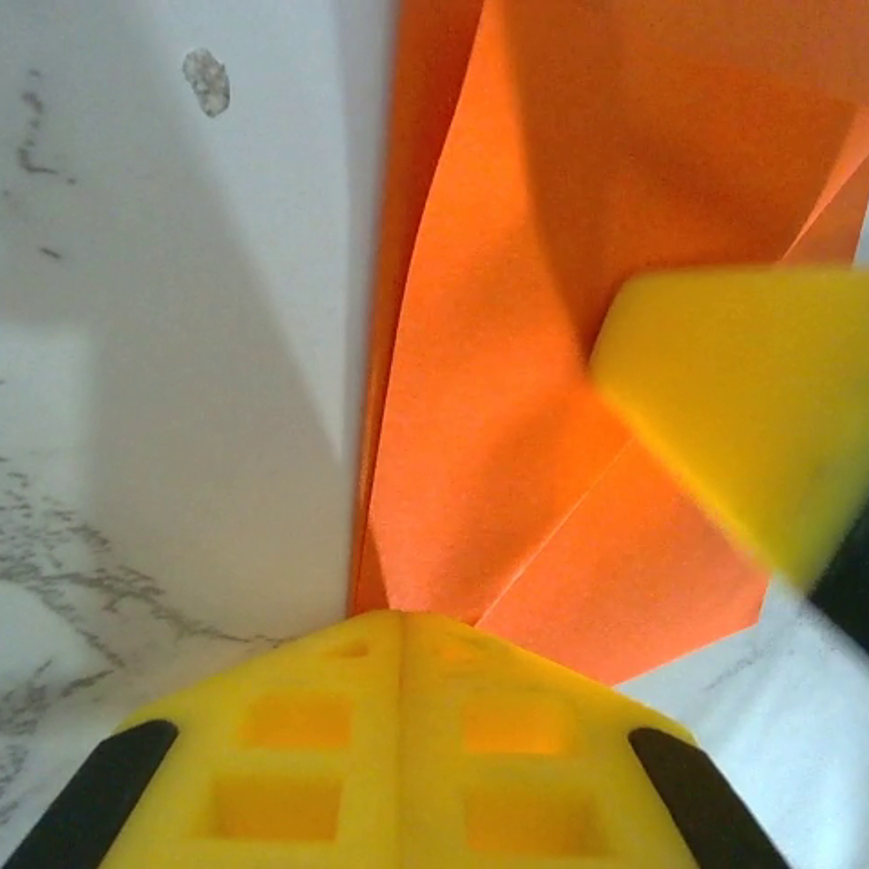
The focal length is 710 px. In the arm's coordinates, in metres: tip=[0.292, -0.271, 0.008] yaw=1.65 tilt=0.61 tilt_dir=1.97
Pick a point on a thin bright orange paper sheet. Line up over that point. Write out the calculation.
Thin bright orange paper sheet: at (587, 143)
Going straight down, the gripper lands at: (401, 652)
Offset right in the image ≈ 0.023 m
Offset up in the image ≈ 0.064 m
Image right, in the arm's axes = (cos(yaw), sin(yaw)) = (cos(1.65), sin(1.65)) = (-0.079, 0.997)
Image up, in the arm's axes = (-sin(yaw), cos(yaw)) = (-0.997, -0.079)
Move = offset right * image right + offset up * image up = 0.023 * (-0.079, 0.997) + 0.064 * (-0.997, -0.079) = (-0.066, 0.018) m
New position = tip + move = (0.292, -0.271) + (-0.066, 0.018) = (0.226, -0.253) m
Distance to move = sqrt((-0.066)^2 + 0.018^2) = 0.068 m
Lined up already (within 0.02 m)? 0.068 >= 0.02, so no
